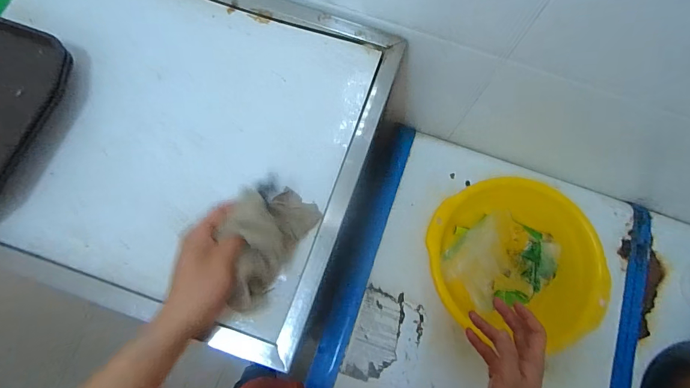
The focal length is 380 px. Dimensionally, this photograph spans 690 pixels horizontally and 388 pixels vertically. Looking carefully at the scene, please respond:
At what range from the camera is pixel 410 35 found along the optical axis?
59.3 cm

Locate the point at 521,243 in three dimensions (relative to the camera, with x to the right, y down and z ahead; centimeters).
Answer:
(34.2, 9.6, 73.5)

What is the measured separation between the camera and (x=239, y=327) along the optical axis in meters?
0.456

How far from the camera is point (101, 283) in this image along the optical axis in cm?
47.0

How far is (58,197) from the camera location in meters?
0.491

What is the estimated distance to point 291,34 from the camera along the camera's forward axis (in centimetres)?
59.1

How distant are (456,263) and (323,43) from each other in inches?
17.56

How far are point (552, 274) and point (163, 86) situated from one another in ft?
2.333

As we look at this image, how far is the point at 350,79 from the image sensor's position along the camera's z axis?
1.842ft

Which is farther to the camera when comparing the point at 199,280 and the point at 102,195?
the point at 102,195

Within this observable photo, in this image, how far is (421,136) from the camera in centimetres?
79.6

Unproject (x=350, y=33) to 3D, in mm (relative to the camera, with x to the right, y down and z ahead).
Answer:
(9, -245, 579)

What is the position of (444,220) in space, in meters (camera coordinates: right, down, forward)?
(0.170, 0.045, 0.646)

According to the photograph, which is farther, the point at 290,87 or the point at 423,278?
the point at 423,278

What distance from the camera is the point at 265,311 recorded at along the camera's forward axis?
1.528ft

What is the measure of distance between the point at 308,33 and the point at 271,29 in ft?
0.186

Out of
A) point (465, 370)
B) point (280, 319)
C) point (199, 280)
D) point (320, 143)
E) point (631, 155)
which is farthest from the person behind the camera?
point (631, 155)

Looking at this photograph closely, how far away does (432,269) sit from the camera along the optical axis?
2.071ft

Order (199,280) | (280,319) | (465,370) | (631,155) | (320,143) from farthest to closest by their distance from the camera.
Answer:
(631,155), (465,370), (320,143), (280,319), (199,280)

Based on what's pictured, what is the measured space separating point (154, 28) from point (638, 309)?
3.225 feet

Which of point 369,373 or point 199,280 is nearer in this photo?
point 199,280

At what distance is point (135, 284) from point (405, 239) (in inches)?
18.15
